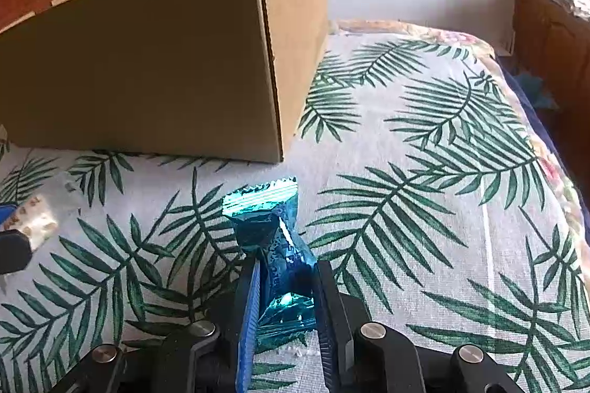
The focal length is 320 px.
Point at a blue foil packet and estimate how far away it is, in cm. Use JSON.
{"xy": [262, 213], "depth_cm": 12.3}
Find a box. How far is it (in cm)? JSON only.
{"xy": [192, 54], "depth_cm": 15.1}
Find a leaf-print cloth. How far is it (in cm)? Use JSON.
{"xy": [444, 215], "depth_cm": 15.7}
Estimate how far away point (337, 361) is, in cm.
7.0
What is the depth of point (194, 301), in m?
0.136
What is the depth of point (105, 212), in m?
0.180
